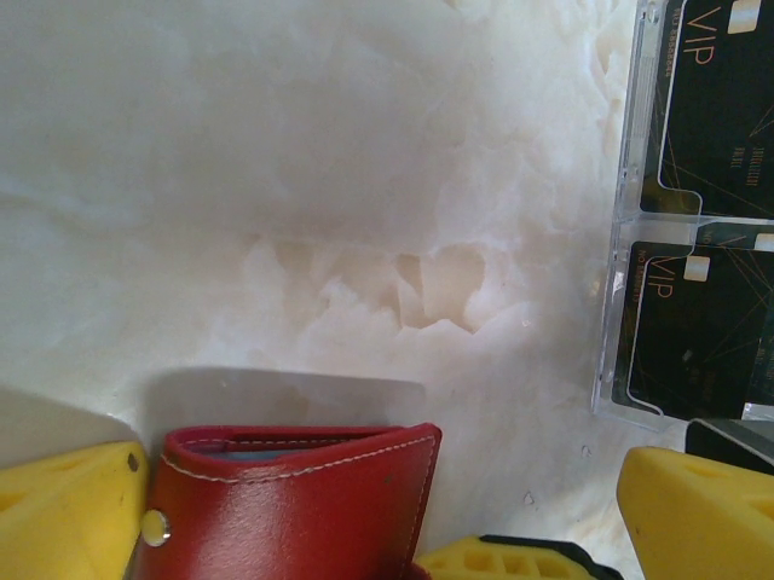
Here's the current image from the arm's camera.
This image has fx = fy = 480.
Q: Facing the same way as the lens, would the card holder @ (x=250, y=502) be off to your right or left?
A: Left
Q: If you push the pocketed card @ (x=710, y=148) sideways from its right side, as seen from the camera, does it move toward the gripper or away from the gripper?
A: Toward the gripper
